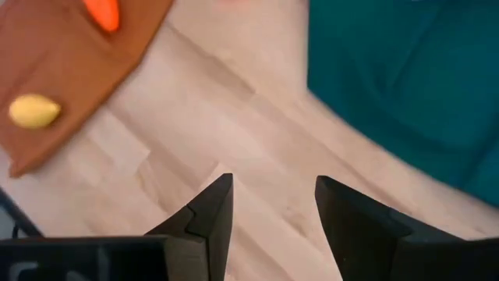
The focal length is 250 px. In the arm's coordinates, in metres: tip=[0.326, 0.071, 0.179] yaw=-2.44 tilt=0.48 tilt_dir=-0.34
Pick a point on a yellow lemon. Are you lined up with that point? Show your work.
Yellow lemon: at (33, 109)
Where the gripper would land: (298, 166)
Gap right in the image ≈ -0.324 m
Gap up in the image ≈ 0.068 m
Image right, in the arm's axes = (cos(yaw), sin(yaw)) = (cos(-2.44), sin(-2.44)) = (-0.764, -0.645)
Image up, in the arm's axes = (-sin(yaw), cos(yaw)) = (0.645, -0.764)
Move = gap right · image right + gap up · image up = -0.324 · (-0.764, -0.645) + 0.068 · (0.645, -0.764) = (0.291, 0.157) m
Target = tip + move = (0.326, 0.071) + (0.291, 0.157) = (0.617, 0.228) m
Distance to move = √(0.291² + 0.157²) = 0.331 m
Lined up (within 0.02 m)? 0.331 ≥ 0.02, so no
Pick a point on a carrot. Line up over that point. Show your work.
Carrot: at (107, 16)
Where the gripper would land: (298, 166)
Gap right in the image ≈ -0.232 m
Gap up in the image ≈ 0.187 m
Image right, in the arm's axes = (cos(yaw), sin(yaw)) = (cos(-2.44), sin(-2.44)) = (-0.764, -0.645)
Image up, in the arm's axes = (-sin(yaw), cos(yaw)) = (0.645, -0.764)
Move = gap right · image right + gap up · image up = -0.232 · (-0.764, -0.645) + 0.187 · (0.645, -0.764) = (0.298, 0.007) m
Target = tip + move = (0.326, 0.071) + (0.298, 0.007) = (0.624, 0.078) m
Distance to move = √(0.298² + 0.007²) = 0.298 m
Lined up already (within 0.02 m)? 0.298 ≥ 0.02, so no
